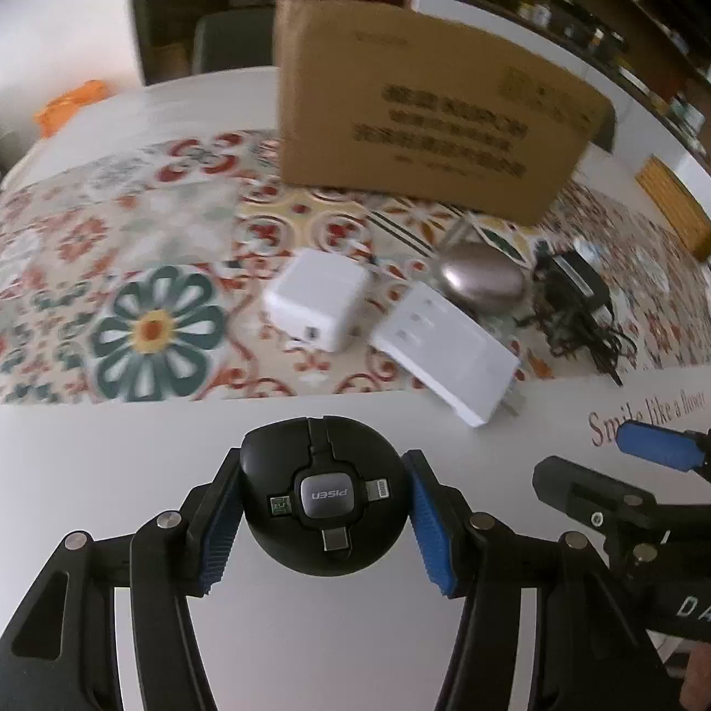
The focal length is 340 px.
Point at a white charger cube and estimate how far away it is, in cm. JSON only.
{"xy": [318, 298], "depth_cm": 15.8}
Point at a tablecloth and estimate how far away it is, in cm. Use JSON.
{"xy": [56, 465], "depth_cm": 13.9}
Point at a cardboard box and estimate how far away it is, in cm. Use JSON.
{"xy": [427, 115], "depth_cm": 16.2}
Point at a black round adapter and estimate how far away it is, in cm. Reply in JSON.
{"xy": [324, 501], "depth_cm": 9.0}
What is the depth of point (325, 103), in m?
0.16
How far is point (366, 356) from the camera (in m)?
0.18
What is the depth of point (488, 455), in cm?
16.2
